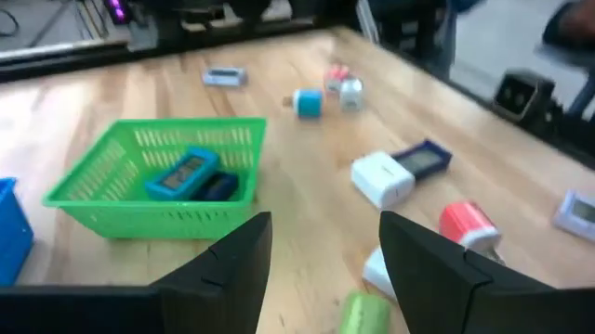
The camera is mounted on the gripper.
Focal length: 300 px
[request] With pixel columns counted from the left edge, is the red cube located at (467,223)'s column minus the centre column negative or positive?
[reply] Positive.
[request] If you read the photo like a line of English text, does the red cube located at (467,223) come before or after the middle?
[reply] After.
